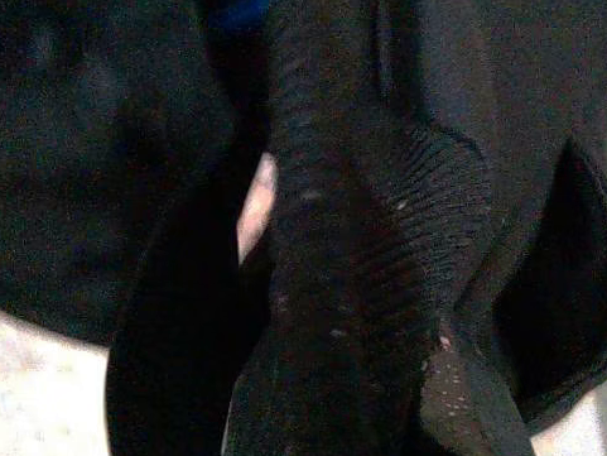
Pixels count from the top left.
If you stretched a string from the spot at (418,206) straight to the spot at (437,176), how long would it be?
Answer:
roughly 0.7 centimetres
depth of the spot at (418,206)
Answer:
Close to 7.0 centimetres.
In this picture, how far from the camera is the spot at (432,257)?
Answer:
Roughly 6.8 centimetres from the viewpoint.
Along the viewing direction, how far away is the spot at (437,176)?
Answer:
Its depth is about 7.4 centimetres.
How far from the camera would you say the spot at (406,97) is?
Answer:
Close to 7.9 centimetres.
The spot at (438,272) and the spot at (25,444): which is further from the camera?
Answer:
the spot at (25,444)
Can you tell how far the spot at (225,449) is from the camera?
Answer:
Roughly 6.4 centimetres from the viewpoint.
